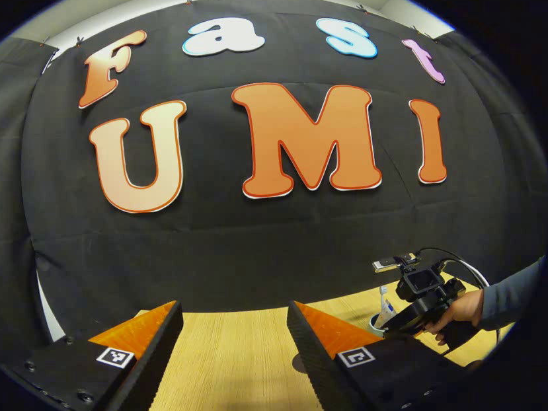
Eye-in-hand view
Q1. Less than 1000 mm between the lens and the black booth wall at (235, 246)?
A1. yes

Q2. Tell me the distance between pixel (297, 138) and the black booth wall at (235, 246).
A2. about 360 mm

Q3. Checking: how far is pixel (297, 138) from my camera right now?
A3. about 503 mm

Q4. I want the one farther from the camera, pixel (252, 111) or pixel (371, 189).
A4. pixel (371, 189)

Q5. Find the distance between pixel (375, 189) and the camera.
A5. about 574 mm

